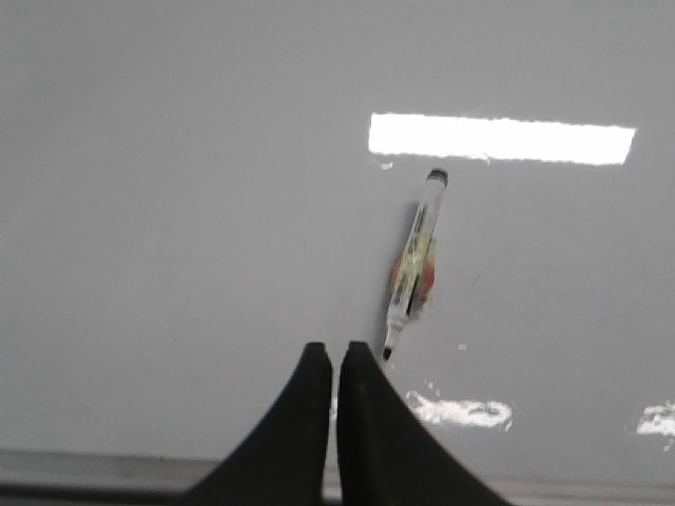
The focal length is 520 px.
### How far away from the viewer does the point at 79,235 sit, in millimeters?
368 mm.

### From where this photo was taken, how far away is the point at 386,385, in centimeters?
9 cm.

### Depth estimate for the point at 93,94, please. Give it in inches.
16 in.

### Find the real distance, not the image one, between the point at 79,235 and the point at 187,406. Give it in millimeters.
142 mm.

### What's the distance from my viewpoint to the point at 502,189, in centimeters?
41 cm.

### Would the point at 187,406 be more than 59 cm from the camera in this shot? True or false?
False.

